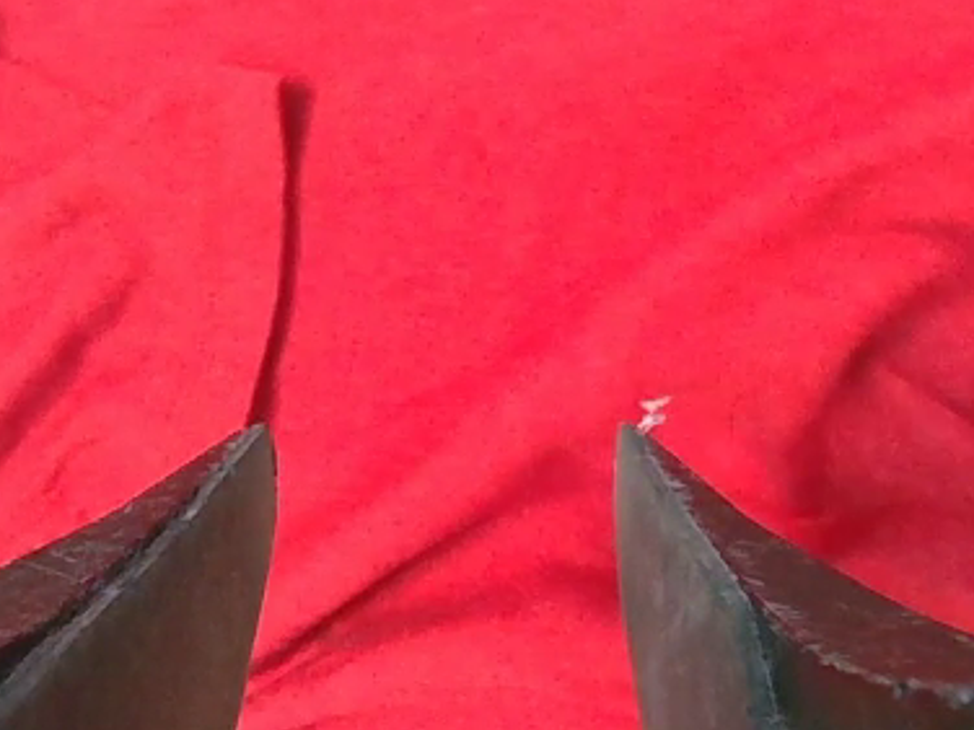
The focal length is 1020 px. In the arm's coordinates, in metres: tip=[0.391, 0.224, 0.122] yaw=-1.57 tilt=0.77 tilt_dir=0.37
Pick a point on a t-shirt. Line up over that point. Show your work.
T-shirt: pixel (441, 97)
Where the gripper would land: (605, 334)
Error right in the image ≈ -0.043 m
Error up in the image ≈ 0.057 m
Image right, in the arm's axes = (cos(yaw), sin(yaw)) = (cos(-1.57), sin(-1.57)) = (0.001, -1.000)
Image up, in the arm's axes = (-sin(yaw), cos(yaw)) = (1.000, 0.001)
Move = error right · image right + error up · image up = -0.043 · (0.001, -1.000) + 0.057 · (1.000, 0.001) = (0.057, 0.043) m
New position = tip + move = (0.391, 0.224) + (0.057, 0.043) = (0.448, 0.267) m
Distance to move = √(0.057² + 0.043²) = 0.071 m
Lined up before moving (within 0.02 m)? 0.071 ≥ 0.02, so no
